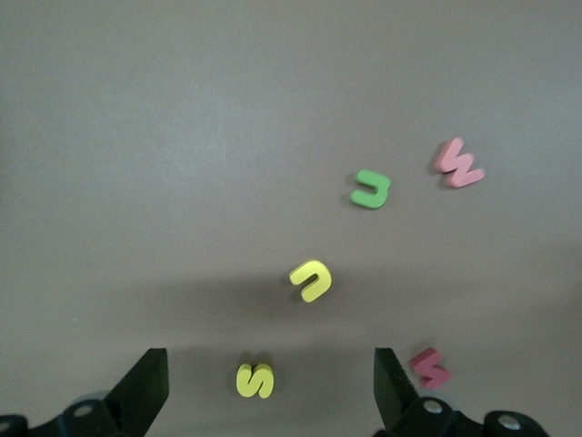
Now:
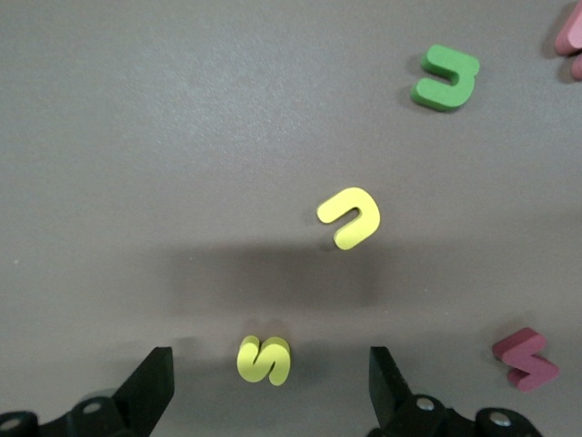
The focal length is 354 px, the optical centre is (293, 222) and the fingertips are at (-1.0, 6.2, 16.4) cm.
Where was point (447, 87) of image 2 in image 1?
[371, 196]
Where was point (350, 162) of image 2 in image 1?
[310, 241]
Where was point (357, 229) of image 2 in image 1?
[316, 289]
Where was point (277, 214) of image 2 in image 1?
[262, 278]
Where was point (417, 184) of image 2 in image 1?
[355, 257]
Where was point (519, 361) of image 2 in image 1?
[425, 370]
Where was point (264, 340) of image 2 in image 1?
[255, 366]
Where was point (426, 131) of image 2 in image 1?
[359, 222]
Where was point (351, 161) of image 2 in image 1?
[311, 241]
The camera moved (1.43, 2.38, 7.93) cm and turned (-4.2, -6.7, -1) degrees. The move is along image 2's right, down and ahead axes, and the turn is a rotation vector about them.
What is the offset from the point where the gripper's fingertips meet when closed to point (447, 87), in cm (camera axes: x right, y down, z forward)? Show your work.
In image 1: (371, 196)
Lens distortion: small
Corrected for the turn = (371, 196) rotated by (4.2, 6.7, 1) degrees = (417, 170)
Disparity in y = 170 - 87 = 83 px
Pixels from centre = 170 - 222 = -52 px
Depth = (focal length * move down - pixels from centre * move ahead) / disparity = (354 * 2.38 - (-52) * 7.93) / 83 = (842.52 - (-412.36)) / 83 = 1254.88 / 83 = 15.1 cm
Right of the camera = (x - centre x) * depth / focal length = (447 - 293) * 15.1 / 354 = 6.6 cm
Down from the camera = (y - centre y) * depth / focal length = (87 - 222) * 15.1 / 354 = -5.8 cm
From the fingertips = (right, down, depth) - fingertips = (6.6, -5.8, 15.1) - (-1.0, 6.2, 16.4) = (7.6, -12.0, -1.3) cm
If I closed now, would that point be between the fingertips? no
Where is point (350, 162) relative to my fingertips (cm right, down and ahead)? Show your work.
In image 1: (310, 241)
Lens distortion: small
Corrected for the turn = (310, 241) rotated by (4.2, 6.7, 1) degrees = (352, 216)
Disparity in y = 216 - 162 = 54 px
Pixels from centre = 216 - 222 = -6 px
Depth = (focal length * move down - pixels from centre * move ahead) / disparity = (354 * 2.38 - (-6) * 7.93) / 54 = (842.52 - (-47.58)) / 54 = 890.1 / 54 = 16.5 cm
Right of the camera = (x - centre x) * depth / focal length = (350 - 293) * 16.5 / 354 = 2.7 cm
Down from the camera = (y - centre y) * depth / focal length = (162 - 222) * 16.5 / 354 = -2.8 cm
From the fingertips = (right, down, depth) - fingertips = (2.7, -2.8, 16.5) - (-1.0, 6.2, 16.4) = (3.7, -9.0, 0.1) cm
If I closed now, would that point be between the fingertips? no
